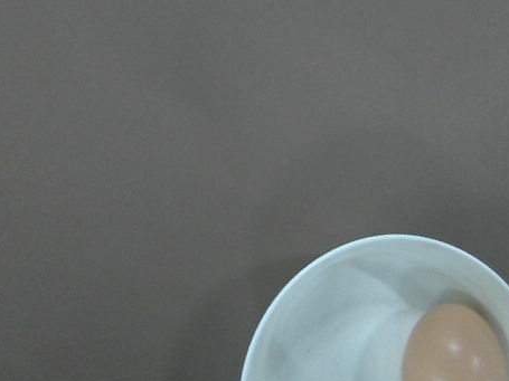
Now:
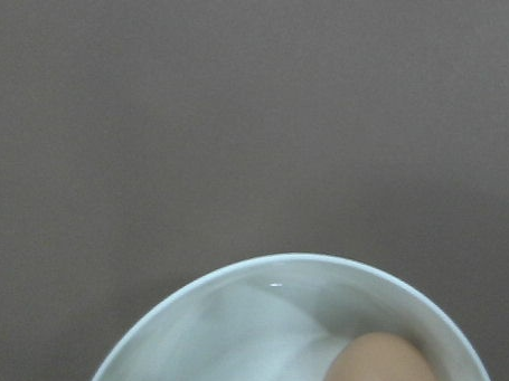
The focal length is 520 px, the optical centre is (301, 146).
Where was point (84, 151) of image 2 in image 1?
[232, 162]
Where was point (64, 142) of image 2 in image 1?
[219, 155]
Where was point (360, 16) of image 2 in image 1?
[433, 70]
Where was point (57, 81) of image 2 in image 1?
[215, 111]
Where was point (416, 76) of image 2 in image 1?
[474, 116]
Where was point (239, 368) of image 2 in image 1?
[342, 329]
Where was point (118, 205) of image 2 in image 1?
[255, 203]
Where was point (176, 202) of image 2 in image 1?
[297, 203]
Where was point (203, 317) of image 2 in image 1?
[317, 288]
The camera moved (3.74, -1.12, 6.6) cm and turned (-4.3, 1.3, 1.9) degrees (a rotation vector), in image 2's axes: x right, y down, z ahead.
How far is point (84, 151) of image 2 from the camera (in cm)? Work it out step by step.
In image 1: (232, 162)
Lens distortion: small
With the camera's turn undone = (232, 162) rotated by (4.3, -1.3, -1.9) degrees = (220, 125)
Disparity in x = 220 - 84 = 136 px
Pixels from centre = 220 - 301 = -81 px
Depth = (focal length · move right - pixels from centre · move ahead) / disparity = (520 · 3.74 - (-81) · 6.6) / 136 = (1944.8 - (-534.6)) / 136 = 2479.4 / 136 = 18.2 cm
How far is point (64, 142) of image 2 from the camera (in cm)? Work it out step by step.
In image 1: (219, 155)
Lens distortion: small
With the camera's turn undone = (219, 155) rotated by (4.3, -1.3, -1.9) degrees = (206, 119)
Disparity in x = 206 - 64 = 142 px
Pixels from centre = 206 - 301 = -95 px
Depth = (focal length · move right - pixels from centre · move ahead) / disparity = (520 · 3.74 - (-95) · 6.6) / 142 = (1944.8 - (-627)) / 142 = 2571.8 / 142 = 18.1 cm
